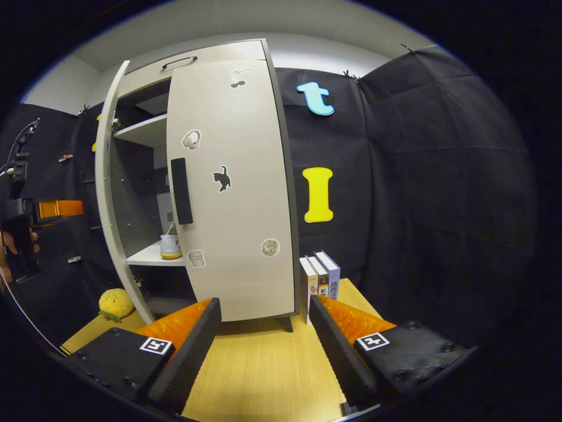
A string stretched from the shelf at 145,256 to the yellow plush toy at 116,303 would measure 32.8cm.
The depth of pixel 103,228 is 32.3cm.
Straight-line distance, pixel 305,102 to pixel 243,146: 72.0cm.
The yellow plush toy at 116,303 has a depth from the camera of 41.0cm.
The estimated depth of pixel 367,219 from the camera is 102.2cm.
